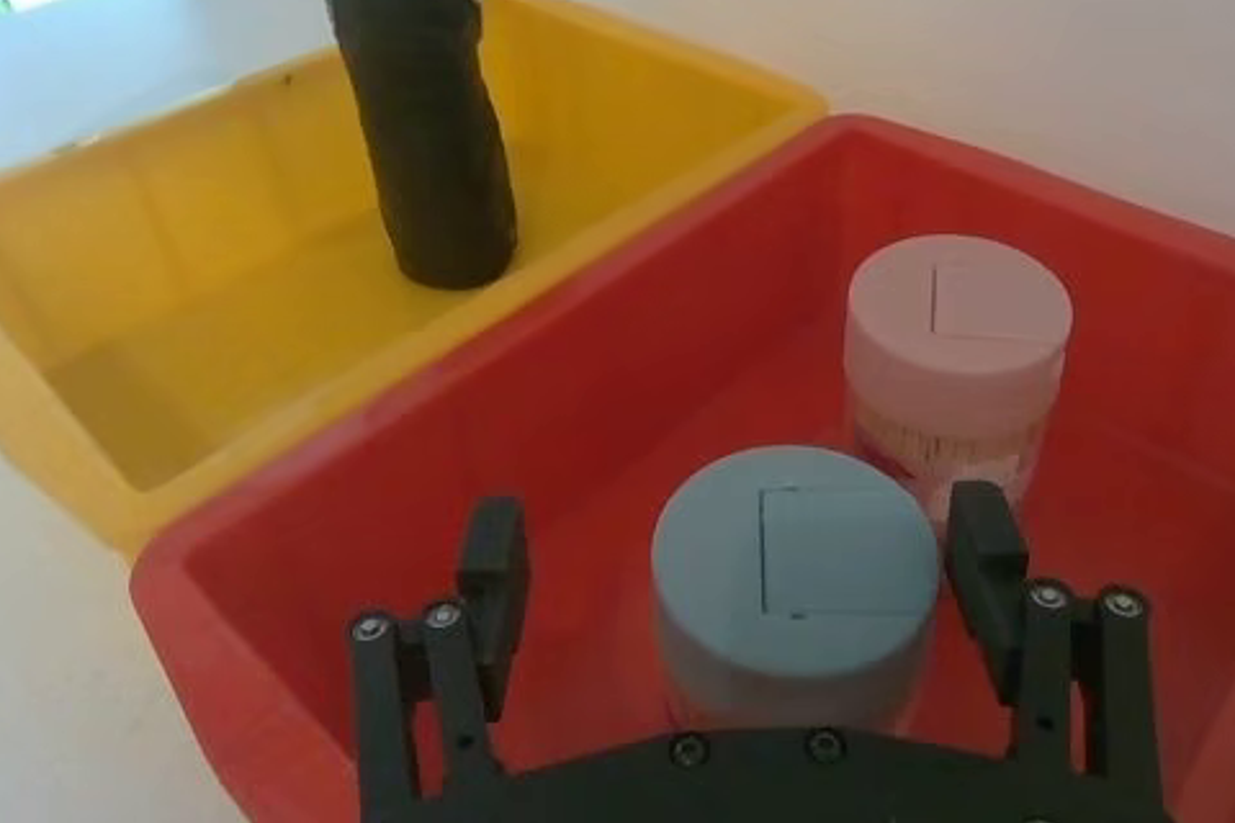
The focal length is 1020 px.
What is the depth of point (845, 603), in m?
0.17
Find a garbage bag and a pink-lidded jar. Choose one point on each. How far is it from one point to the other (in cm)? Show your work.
Garbage bag: at (412, 32), depth ~ 30.6 cm
Pink-lidded jar: at (958, 348), depth ~ 21.7 cm
Offset across the image ~ 16.8 cm
Depth offset = 30.6 - 21.7 = 8.9 cm
Total distance = sqrt(offset across the image**2 + depth offset**2) = sqrt(16.8**2 + 8.9**2) = 19.0 cm
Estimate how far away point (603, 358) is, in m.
0.27
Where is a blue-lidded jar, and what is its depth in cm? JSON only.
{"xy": [793, 574], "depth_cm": 17.1}
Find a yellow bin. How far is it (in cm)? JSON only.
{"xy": [150, 317], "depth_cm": 35.9}
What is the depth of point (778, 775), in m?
0.11
